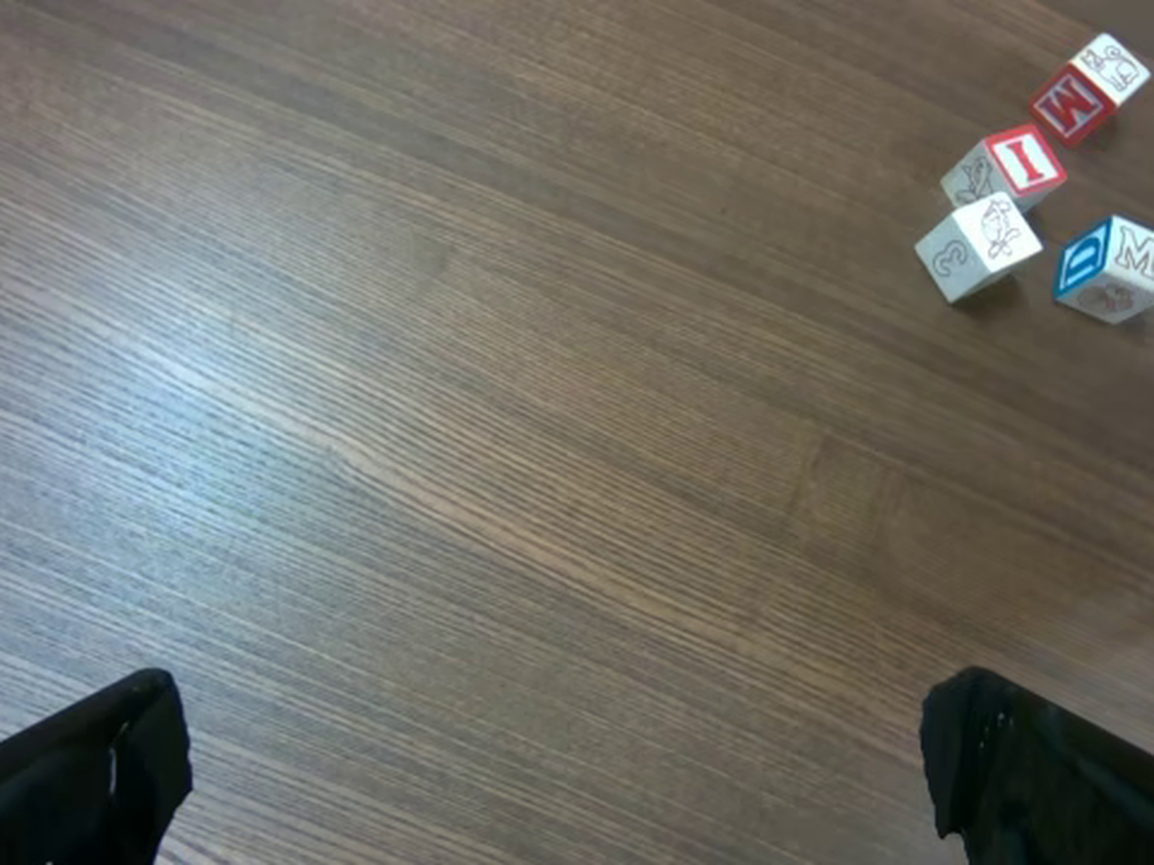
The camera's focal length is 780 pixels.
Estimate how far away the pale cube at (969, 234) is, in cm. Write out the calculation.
Actual size ≈ 3.2 cm
Opposite edges: (954, 210), (997, 277)
Size in pixels = √((997 − 954)² + (277 − 210)²) = 80 px
Depth = focal length × actual size / size in pixels = 780 × 3.2 / 80 = 31.2 cm
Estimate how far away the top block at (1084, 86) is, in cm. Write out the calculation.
Actual size ≈ 3.0 cm
Opposite edges: (1065, 67), (1112, 114)
Size in pixels = √((1112 − 1065)² + (114 − 67)²) = 66 px
Depth = focal length × actual size / size in pixels = 780 × 3.0 / 66 = 35.5 cm
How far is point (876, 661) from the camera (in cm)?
28.5
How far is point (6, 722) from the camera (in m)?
0.23
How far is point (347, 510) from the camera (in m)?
0.27
